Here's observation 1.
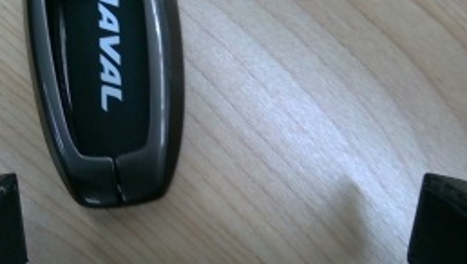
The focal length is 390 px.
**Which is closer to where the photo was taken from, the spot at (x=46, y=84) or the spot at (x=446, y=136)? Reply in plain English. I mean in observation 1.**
Between the spot at (x=446, y=136) and the spot at (x=46, y=84), the nearer to the camera turns out to be the spot at (x=46, y=84).

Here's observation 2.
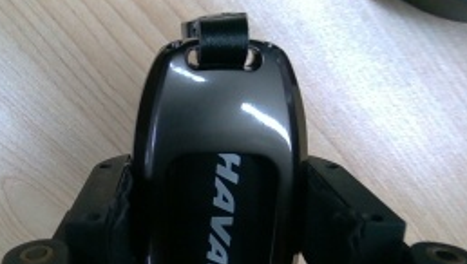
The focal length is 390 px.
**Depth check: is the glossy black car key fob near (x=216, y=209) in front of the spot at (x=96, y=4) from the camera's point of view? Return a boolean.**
true

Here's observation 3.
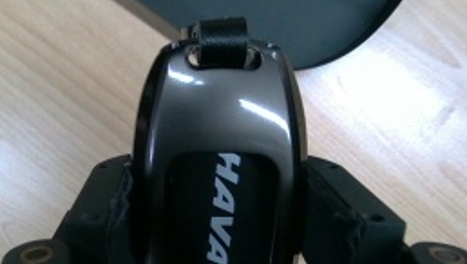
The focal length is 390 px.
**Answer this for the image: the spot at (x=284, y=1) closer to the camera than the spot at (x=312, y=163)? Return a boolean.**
false

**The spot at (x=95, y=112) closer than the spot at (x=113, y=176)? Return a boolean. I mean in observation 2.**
false

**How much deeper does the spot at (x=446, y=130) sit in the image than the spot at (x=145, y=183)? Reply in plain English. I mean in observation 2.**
The front-to-back separation from the spot at (x=145, y=183) back to the spot at (x=446, y=130) is 4.4 inches.

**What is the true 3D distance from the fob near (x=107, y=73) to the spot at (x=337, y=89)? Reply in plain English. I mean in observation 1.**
Measured in 3D, the distance from the fob near (x=107, y=73) to the spot at (x=337, y=89) is 2.6 inches.

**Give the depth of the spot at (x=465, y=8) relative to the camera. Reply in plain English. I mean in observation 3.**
The picture puts the spot at (x=465, y=8) at a depth of 10.7 inches.

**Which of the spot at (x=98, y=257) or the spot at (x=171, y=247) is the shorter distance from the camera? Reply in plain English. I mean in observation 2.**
Comparing the spot at (x=98, y=257) and the spot at (x=171, y=247), the smaller distance from the camera belongs to the spot at (x=98, y=257).

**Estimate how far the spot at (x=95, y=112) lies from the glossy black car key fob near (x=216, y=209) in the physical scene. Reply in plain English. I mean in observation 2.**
The estimated distance from the spot at (x=95, y=112) to the glossy black car key fob near (x=216, y=209) is 4.8 inches.

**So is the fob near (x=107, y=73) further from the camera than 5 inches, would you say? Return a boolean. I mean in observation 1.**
false

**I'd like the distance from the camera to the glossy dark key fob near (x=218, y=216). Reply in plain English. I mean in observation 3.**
By my estimate, the glossy dark key fob near (x=218, y=216) is 3.6 inches from the camera.

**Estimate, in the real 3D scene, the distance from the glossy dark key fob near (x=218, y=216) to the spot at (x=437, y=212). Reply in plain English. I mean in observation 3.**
The distance from the glossy dark key fob near (x=218, y=216) to the spot at (x=437, y=212) is 9.5 inches.

